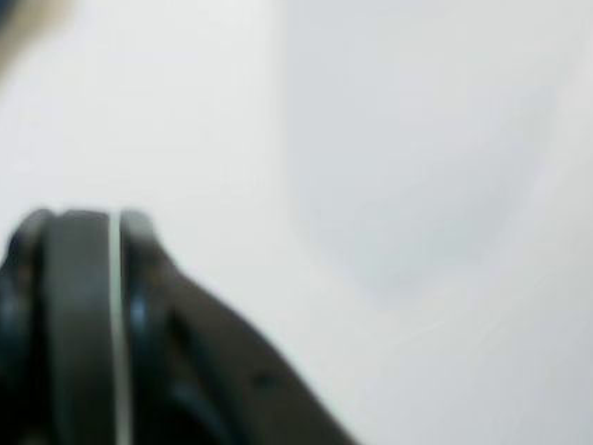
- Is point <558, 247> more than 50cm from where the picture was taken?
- no
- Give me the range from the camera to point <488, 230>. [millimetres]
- roughly 216mm
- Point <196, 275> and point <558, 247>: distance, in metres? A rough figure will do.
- roughly 0.10m
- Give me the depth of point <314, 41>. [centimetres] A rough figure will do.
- roughly 20cm
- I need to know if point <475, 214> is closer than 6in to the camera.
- no
